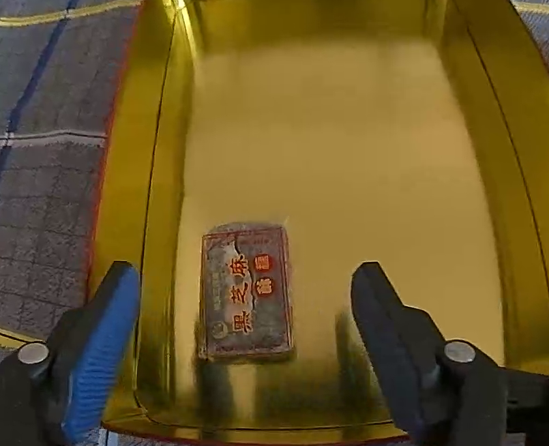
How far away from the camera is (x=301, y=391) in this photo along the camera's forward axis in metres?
0.153

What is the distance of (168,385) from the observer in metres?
0.157

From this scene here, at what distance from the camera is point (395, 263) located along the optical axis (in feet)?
0.555

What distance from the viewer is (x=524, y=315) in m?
0.154

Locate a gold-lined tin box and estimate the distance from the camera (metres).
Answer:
(486, 26), 0.180 metres

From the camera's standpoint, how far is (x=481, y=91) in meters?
0.193

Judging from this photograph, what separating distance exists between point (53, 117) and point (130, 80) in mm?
85

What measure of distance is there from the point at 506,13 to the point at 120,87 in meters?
0.177

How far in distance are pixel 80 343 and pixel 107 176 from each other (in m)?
0.076

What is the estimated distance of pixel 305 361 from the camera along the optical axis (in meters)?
0.158

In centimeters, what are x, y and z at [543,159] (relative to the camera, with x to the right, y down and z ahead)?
(11.4, -2.2, 15.0)

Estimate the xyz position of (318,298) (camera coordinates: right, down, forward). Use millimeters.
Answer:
(18, 30, 167)

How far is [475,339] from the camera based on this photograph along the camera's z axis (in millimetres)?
154

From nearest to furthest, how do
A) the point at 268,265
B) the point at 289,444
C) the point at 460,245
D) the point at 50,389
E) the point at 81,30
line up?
1. the point at 50,389
2. the point at 289,444
3. the point at 268,265
4. the point at 460,245
5. the point at 81,30

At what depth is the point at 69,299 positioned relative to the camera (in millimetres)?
171

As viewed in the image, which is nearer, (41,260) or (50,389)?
(50,389)

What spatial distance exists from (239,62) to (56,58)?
0.124 metres

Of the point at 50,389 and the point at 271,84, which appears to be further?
the point at 271,84
